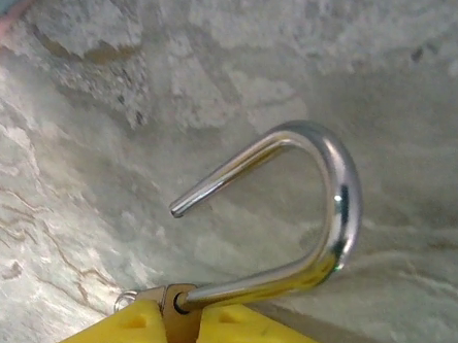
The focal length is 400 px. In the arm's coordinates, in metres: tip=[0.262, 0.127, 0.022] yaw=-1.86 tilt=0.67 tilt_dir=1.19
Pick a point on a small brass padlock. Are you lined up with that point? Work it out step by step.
Small brass padlock: pixel (180, 305)
Spot straight below the gripper: (211, 293)
Error right in the picture ~ 0.002 m
Error up in the picture ~ 0.008 m (measured in the arm's xy plane; from this camera angle, the point appears below the landing spot)
Picture right, in the arm's axes = (cos(yaw), sin(yaw)) = (cos(-1.86), sin(-1.86)) = (-0.285, -0.958)
Picture up, in the arm's axes = (-sin(yaw), cos(yaw)) = (0.958, -0.285)
Move = error right * picture right + error up * picture up = 0.002 * (-0.285, -0.958) + 0.008 * (0.958, -0.285) = (0.007, -0.004) m
Target = tip + move = (0.262, 0.127) + (0.007, -0.004) = (0.269, 0.123) m
Distance to move = sqrt(0.007**2 + (-0.004)**2) = 0.008 m
Lined up (within 0.02 m)? 0.008 < 0.02, so yes
